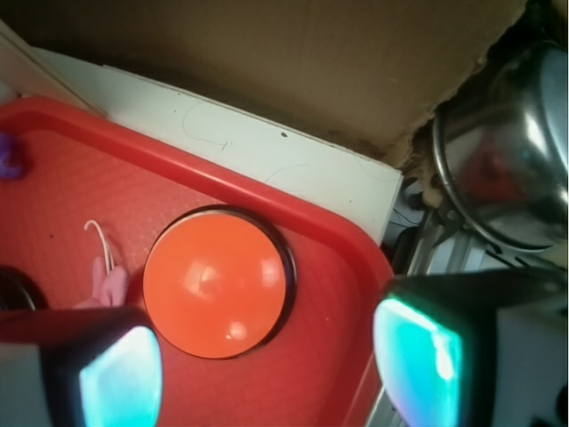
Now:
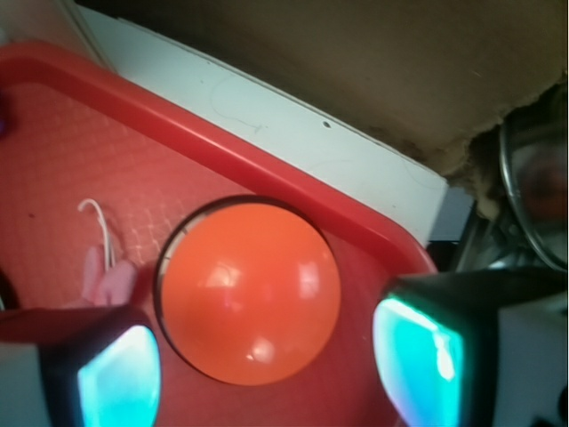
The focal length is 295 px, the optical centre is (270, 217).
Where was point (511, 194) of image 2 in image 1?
[446, 182]
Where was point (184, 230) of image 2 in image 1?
[159, 239]
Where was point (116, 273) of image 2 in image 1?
[113, 276]
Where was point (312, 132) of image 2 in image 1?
[271, 143]
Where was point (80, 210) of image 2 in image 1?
[85, 229]
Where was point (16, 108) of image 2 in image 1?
[30, 151]
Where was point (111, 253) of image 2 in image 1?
[111, 261]
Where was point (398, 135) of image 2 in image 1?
[353, 136]
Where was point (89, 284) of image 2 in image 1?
[96, 286]
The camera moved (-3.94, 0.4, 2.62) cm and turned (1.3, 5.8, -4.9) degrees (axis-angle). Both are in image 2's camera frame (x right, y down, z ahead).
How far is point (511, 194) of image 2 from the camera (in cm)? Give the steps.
Match in image 1: (446, 182)
Lens distortion: too large to triangulate
Estimated depth ≈ 13.7 cm
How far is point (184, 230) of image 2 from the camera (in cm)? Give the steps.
Match in image 1: (159, 239)
Lens distortion: small
With the camera's turn undone = (159, 239) rotated by (-1.3, -5.8, 4.9) degrees = (121, 236)
Disparity in x = 121 − 184 = -63 px
Pixels from centre = 121 − 270 = -149 px
Depth = (focal length × move right − pixels from centre × move ahead) / disparity = (295 × (-3.94) − (-149) × 2.62) / (-63) = (-1162.3 − (-390.38)) / (-63) = -771.92 / (-63) = 12.3 cm
